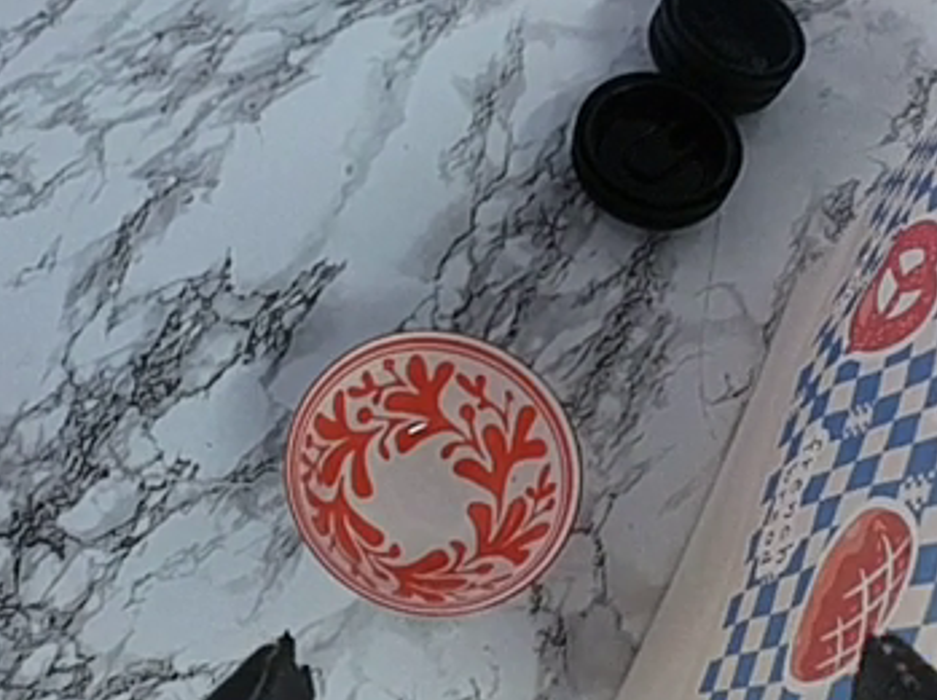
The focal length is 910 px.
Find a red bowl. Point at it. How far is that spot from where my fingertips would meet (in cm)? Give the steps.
Where the fingertips would meet: at (581, 693), depth ≈ 9.3 cm
Red bowl: at (430, 473), depth ≈ 37.7 cm
Ahead = object depth - fingertip depth = 37.7 - 9.3 = 28.4 cm
Right of the fingertips ≈ -6.2 cm
Down from the fingertips ≈ 5.5 cm
Total distance = sqrt(ahead^2 + right^2 + down^2) = sqrt(28.4^2 + (-6.2)^2 + 5.5^2) = 29.6 cm
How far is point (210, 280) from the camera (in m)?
0.414
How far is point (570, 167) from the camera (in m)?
0.494
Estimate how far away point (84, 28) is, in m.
0.473
